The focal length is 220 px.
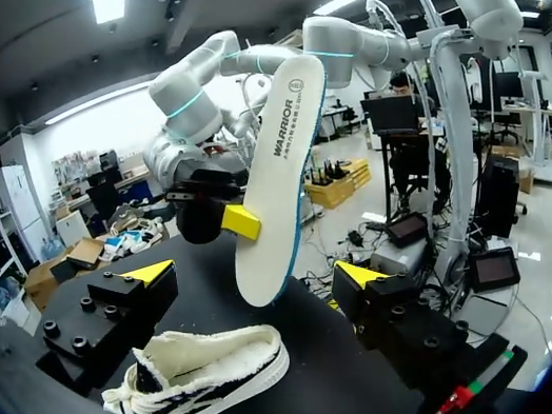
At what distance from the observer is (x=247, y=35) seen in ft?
13.178

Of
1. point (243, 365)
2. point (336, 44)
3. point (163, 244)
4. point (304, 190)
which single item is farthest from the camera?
point (304, 190)

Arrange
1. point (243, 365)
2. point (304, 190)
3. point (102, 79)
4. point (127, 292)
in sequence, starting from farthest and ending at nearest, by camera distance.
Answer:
point (102, 79) → point (304, 190) → point (243, 365) → point (127, 292)

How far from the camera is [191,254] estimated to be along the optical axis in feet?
1.791

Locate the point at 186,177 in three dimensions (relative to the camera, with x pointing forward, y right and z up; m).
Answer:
(0.294, -0.125, 0.040)

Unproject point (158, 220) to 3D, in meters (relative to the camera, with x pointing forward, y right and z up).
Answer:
(1.457, -0.847, -0.115)

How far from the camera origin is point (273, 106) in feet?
0.631

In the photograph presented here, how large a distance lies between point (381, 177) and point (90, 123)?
5.372 m

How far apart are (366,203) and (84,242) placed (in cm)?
252.3

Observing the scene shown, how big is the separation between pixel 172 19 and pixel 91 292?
13.387 feet

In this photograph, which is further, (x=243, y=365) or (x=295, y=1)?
(x=295, y=1)

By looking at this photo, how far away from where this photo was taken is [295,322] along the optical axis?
11.66 inches

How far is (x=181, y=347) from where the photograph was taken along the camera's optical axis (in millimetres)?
197

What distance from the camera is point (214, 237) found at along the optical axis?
12.86 inches

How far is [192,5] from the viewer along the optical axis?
1.959 meters

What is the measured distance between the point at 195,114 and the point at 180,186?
0.213 meters

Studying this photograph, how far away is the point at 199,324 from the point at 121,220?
51.77 inches

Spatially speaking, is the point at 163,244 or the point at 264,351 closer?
the point at 264,351

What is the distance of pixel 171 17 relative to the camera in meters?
2.283

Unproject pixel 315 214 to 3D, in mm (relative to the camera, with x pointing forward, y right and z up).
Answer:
(2120, 380, -73)

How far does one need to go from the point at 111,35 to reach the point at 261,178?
423.8 centimetres

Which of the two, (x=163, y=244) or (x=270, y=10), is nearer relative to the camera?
(x=163, y=244)

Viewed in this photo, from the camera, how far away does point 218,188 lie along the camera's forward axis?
0.268 m
